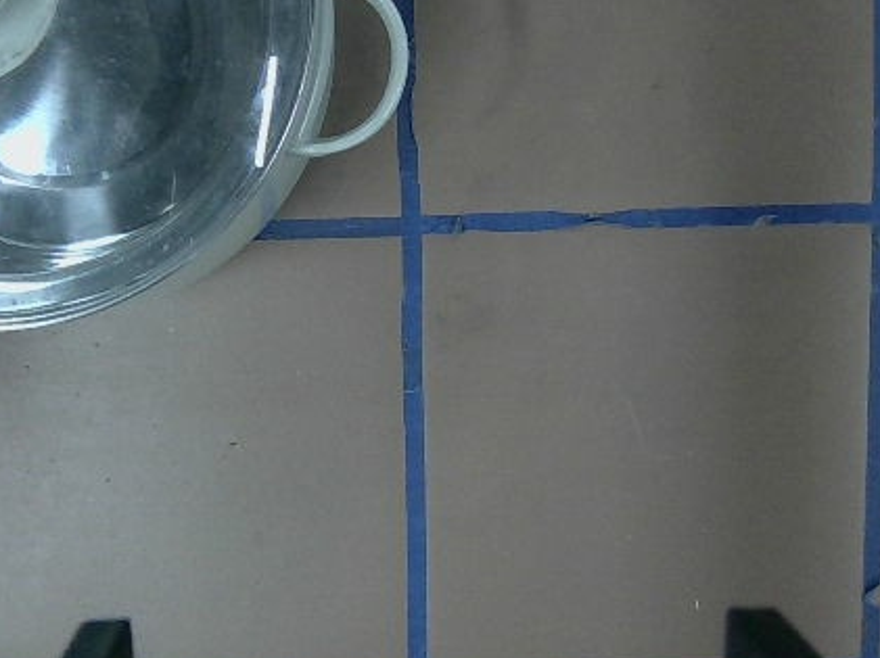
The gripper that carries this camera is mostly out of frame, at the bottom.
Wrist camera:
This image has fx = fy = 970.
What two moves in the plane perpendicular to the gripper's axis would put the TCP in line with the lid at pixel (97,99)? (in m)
left: 0.124 m and up: 0.112 m

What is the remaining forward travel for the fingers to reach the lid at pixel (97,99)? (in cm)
about 26.9 cm

